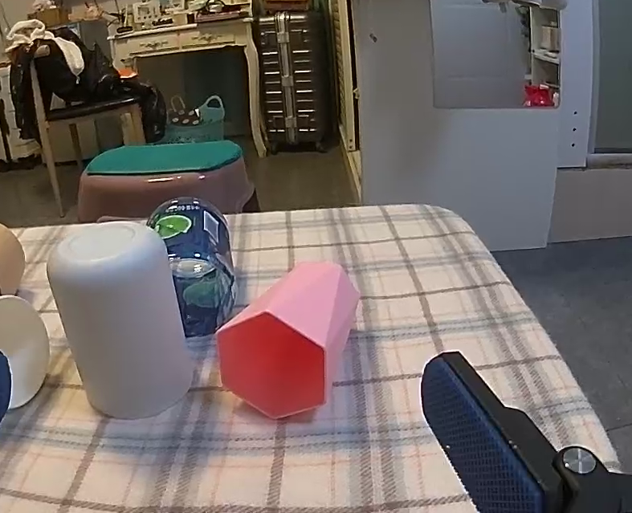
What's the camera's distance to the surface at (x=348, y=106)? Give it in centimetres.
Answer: Depth: 213.8cm.
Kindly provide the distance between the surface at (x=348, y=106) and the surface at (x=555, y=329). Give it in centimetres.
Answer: Around 138.7cm.
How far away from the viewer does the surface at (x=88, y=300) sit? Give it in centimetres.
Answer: 23.3cm.
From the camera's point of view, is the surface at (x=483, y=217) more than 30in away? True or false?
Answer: True.
